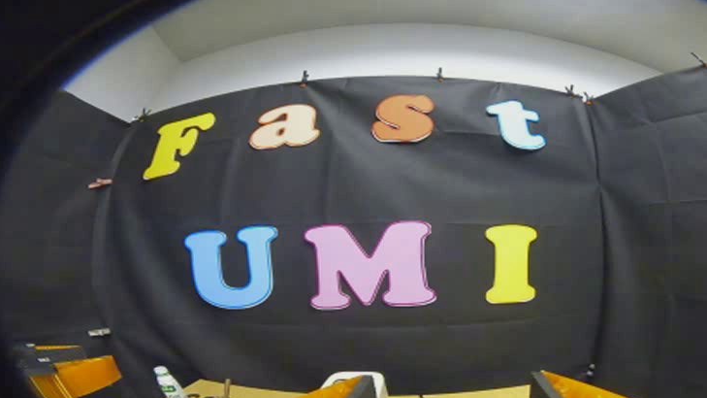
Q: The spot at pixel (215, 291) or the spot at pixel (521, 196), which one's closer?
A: The spot at pixel (521, 196) sits closer.
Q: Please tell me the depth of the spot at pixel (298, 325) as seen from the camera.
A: Somewhere near 78 cm.
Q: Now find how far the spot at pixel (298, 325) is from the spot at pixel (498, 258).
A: Estimated: 62 cm.
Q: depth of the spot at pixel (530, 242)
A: Estimated at 71 cm.
